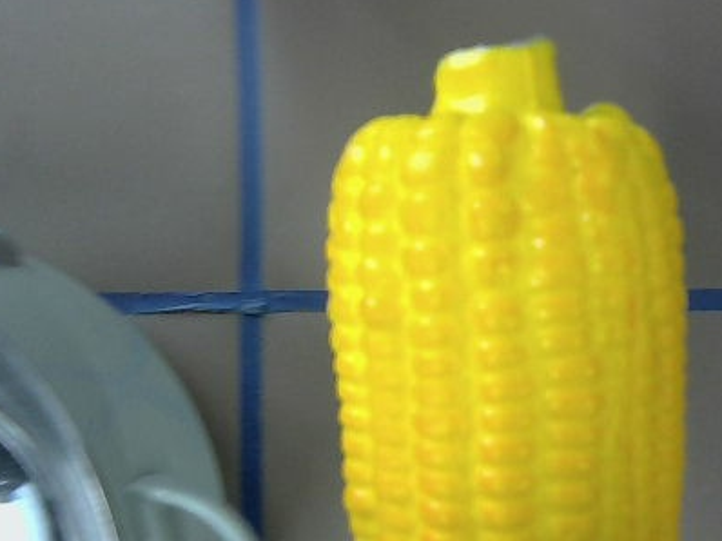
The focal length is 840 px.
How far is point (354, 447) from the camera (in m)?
0.121
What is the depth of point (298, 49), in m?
0.378
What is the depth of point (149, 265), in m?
0.372
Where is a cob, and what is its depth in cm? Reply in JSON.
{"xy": [507, 295], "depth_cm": 10.8}
